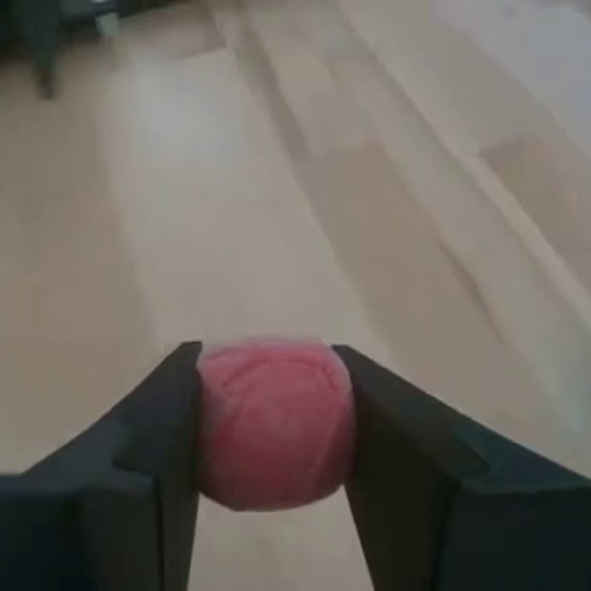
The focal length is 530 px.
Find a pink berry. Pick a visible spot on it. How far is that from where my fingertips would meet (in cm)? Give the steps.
Where the fingertips would meet: at (270, 388), depth ~ 10.9 cm
Pink berry: at (274, 426), depth ~ 8.2 cm
Ahead = object depth - fingertip depth = 8.2 - 10.9 = -2.7 cm
Right of the fingertips ~ -0.2 cm
Down from the fingertips ~ 0.1 cm
Distance = sqrt(ahead**2 + right**2 + down**2) = sqrt((-2.7)**2 + (-0.2)**2 + 0.1**2) = 2.7 cm
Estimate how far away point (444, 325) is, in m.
0.232
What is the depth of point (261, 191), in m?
0.278
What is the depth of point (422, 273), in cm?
24.6
